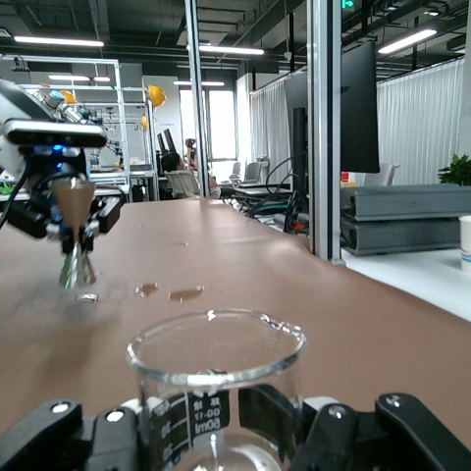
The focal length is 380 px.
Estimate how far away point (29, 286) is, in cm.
57.9
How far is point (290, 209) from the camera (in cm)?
94.5
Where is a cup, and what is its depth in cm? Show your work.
Position in the image: (221, 401)
Endpoints: (140, 390), (295, 390)
Size in the image = 295 - 140 = 155 px
Physical size ~ 4.4 cm
Distance = focal length * physical size / size in the image = 380 * 4.4 / 155 = 10.8 cm
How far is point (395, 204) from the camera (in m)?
0.712
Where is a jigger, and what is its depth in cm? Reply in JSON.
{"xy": [73, 193], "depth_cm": 41.5}
